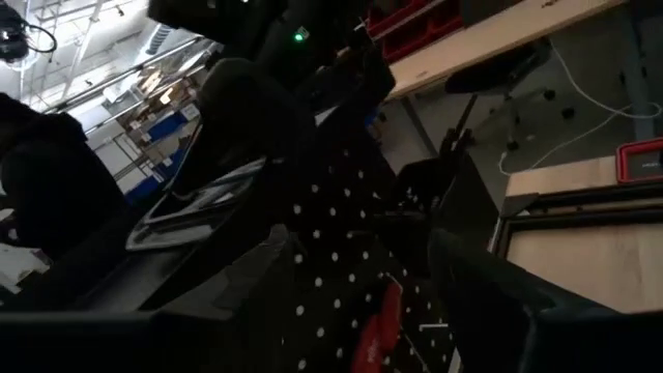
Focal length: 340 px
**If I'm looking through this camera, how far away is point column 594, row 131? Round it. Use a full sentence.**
Measured from the camera, point column 594, row 131 is 76 in away.

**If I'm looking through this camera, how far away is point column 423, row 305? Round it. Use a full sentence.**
Measured from the camera, point column 423, row 305 is 16 in away.

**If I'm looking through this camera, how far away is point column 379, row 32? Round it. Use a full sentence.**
Measured from the camera, point column 379, row 32 is 139 in away.

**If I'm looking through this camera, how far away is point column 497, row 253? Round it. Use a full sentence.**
Measured from the camera, point column 497, row 253 is 23 in away.

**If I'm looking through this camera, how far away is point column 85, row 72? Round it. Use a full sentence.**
Measured from the camera, point column 85, row 72 is 161 in away.

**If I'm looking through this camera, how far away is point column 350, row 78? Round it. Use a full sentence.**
Measured from the camera, point column 350, row 78 is 11 in away.

